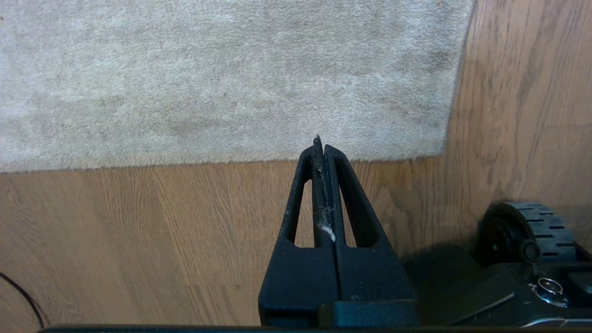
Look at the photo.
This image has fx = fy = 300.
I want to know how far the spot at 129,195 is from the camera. 54.3 cm.
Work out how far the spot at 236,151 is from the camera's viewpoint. 48.7 cm.
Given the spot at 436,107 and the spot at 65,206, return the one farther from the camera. The spot at 65,206.
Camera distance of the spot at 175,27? 41.0 cm.
